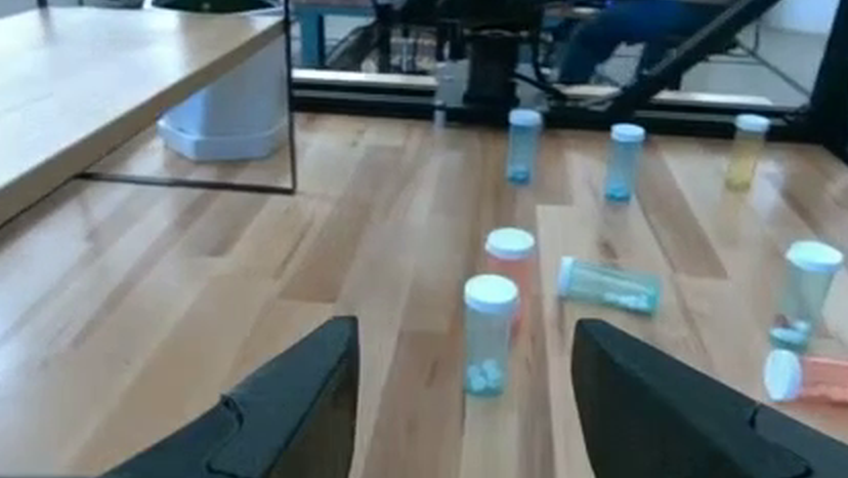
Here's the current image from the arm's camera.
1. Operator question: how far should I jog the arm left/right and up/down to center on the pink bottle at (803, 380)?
Right: 19.7 cm, then down: 14.0 cm
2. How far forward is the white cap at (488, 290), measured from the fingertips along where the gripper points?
20.6 cm
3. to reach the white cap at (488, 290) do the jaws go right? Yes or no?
Yes
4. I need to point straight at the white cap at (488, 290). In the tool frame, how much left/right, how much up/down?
Right: 2.4 cm, then down: 8.3 cm
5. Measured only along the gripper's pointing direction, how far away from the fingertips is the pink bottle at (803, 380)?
21.2 cm
